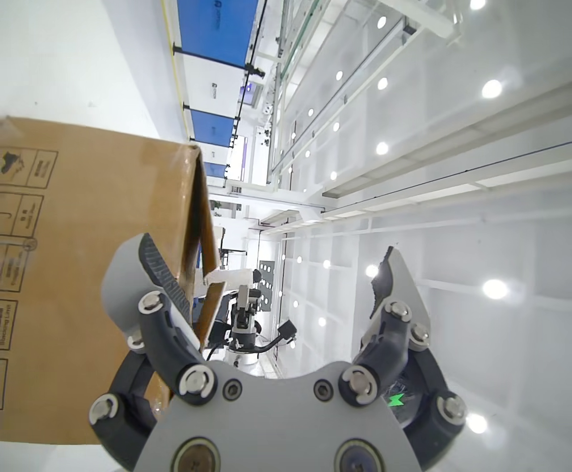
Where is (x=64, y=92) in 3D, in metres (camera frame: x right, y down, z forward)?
(-0.251, -0.174, 0.225)

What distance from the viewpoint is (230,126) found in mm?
4268

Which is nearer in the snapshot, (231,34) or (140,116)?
(140,116)

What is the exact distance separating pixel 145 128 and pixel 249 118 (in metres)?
9.190

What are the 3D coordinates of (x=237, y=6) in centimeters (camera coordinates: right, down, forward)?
(-47.1, -267.4, 225.5)

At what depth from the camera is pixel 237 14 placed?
7.673 feet

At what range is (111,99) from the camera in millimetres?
337

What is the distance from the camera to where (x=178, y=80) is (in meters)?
3.189

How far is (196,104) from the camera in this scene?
12.145 feet

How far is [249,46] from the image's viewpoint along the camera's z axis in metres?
2.718

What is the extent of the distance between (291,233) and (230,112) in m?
7.416

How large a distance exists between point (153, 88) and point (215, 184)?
15.829ft

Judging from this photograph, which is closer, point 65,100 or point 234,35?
point 65,100

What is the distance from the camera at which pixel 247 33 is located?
2546 millimetres

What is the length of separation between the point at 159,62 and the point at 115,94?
9.766 ft

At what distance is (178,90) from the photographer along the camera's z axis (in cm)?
330.0

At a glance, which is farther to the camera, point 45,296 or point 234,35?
point 234,35

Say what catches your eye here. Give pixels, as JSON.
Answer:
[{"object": "box", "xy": [88, 222]}]
